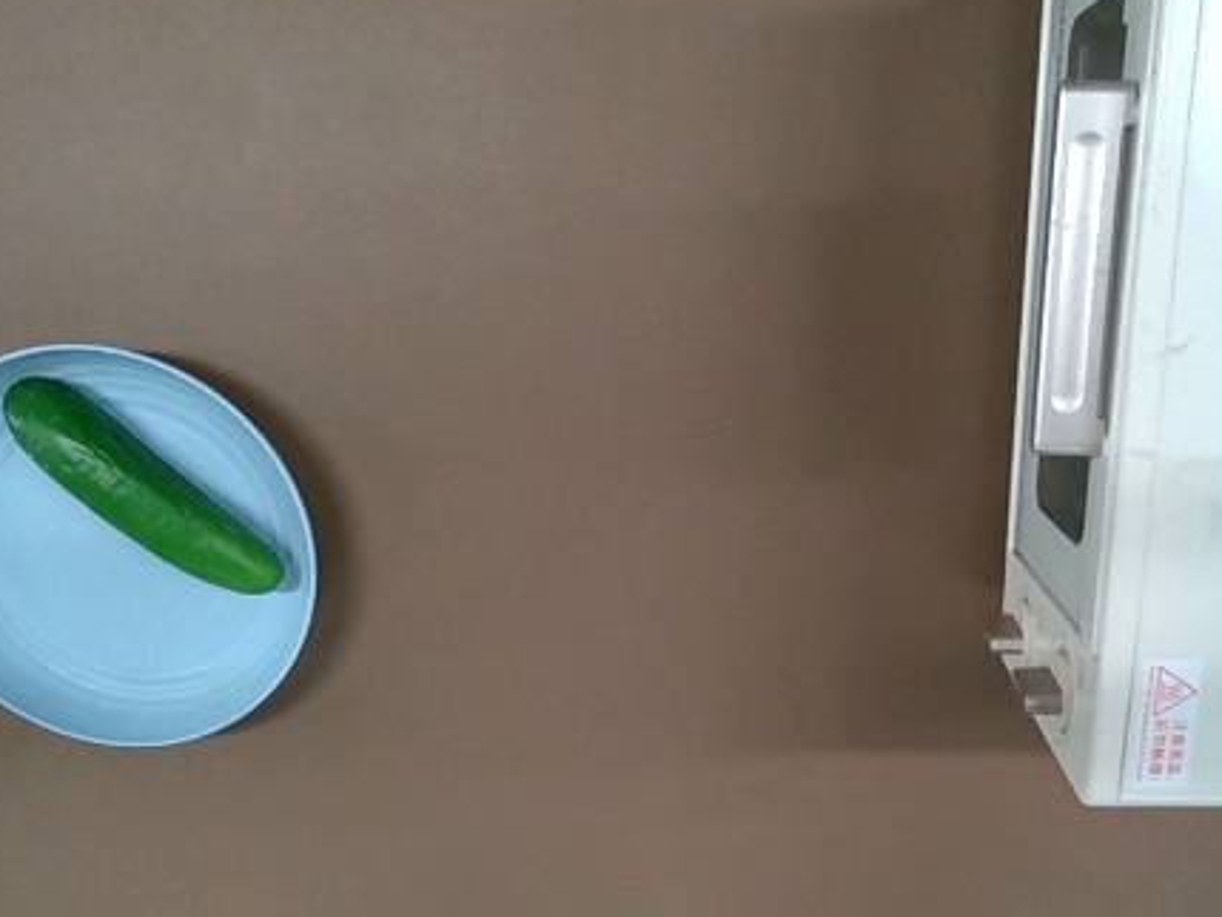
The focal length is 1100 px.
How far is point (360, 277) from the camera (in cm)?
57.6
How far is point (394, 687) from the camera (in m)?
0.640
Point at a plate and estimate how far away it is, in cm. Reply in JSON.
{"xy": [106, 645], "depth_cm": 62.4}
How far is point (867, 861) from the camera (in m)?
0.681
